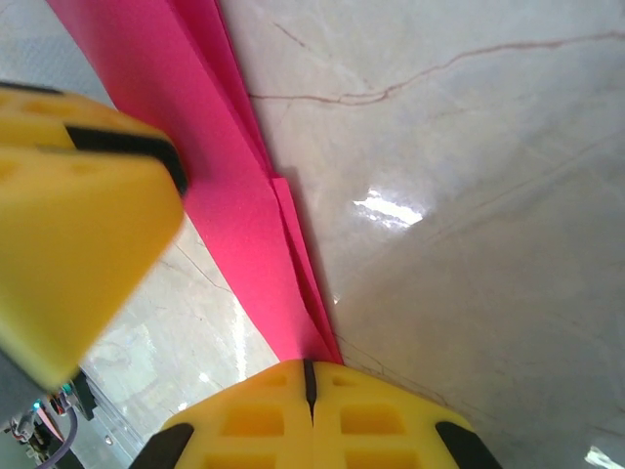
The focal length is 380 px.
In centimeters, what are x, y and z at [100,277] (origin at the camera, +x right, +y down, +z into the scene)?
(-3.5, 0.7, 6.4)

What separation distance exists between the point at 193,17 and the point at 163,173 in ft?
0.093

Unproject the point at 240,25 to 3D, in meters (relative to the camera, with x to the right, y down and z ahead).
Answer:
(-0.011, -0.035, 0.064)

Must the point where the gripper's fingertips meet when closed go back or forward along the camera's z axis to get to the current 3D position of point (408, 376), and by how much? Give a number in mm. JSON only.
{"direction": "back", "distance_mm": 19}

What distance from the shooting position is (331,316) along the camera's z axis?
81 millimetres

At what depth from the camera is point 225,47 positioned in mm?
66

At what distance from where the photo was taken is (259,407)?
70mm

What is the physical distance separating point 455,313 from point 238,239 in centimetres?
4.9

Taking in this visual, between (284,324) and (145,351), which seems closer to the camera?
(284,324)

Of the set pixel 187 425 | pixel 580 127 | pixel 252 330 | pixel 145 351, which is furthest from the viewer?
pixel 145 351

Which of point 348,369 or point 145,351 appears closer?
point 348,369

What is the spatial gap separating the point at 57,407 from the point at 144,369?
26.6 centimetres

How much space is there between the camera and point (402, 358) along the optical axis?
0.073 m

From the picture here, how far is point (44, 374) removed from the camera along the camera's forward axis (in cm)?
6.0

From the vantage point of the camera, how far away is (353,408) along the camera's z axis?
6.9 cm

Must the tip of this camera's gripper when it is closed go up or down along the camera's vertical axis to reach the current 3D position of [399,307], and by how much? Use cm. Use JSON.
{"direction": "up", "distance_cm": 2.2}

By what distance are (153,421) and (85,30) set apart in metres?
0.218

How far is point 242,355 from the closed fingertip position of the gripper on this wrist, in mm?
32

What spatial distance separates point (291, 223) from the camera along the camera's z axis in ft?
0.245

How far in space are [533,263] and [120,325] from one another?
0.628 ft

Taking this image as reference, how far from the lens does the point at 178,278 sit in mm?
123

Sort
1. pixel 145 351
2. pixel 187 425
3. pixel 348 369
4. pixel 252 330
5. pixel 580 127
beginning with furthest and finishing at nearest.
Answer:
pixel 145 351 → pixel 252 330 → pixel 348 369 → pixel 187 425 → pixel 580 127

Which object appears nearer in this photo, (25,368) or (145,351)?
(25,368)

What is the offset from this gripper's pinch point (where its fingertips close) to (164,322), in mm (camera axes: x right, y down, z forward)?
(-57, -2, 55)

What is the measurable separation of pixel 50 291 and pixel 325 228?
4.5 cm

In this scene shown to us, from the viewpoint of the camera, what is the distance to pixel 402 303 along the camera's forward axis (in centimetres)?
6.7

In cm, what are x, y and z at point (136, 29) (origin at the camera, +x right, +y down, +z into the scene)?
(-3.5, -4.2, 7.8)
